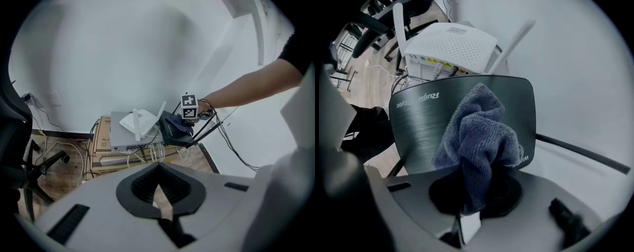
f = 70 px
(1) Tell me the distance from the camera to the surface at (x=418, y=126).
Solution: ~8.6 centimeters.
(2) Report the depth value at the blue-grey cloth located at (x=479, y=133).
Solution: ~8.7 centimeters.
(3) Say the depth of the surface at (x=419, y=106).
Solution: ~8.4 centimeters.
(4) When you look at this photo, can you tell me which of the two, the surface at (x=505, y=97) or the surface at (x=484, y=144), is positioned farther away from the camera that took it?
Solution: The surface at (x=505, y=97).
(5) Give the depth of the black router located at (x=417, y=133) relative to the camera.
Solution: ~8.7 centimeters.
(6) How far does the blue-grey cloth located at (x=479, y=133) sit from the black router located at (x=417, y=133)?
Solution: ~8.5 centimeters.
(7) For this image, determine the depth of the surface at (x=447, y=90).
Solution: ~8.8 centimeters.
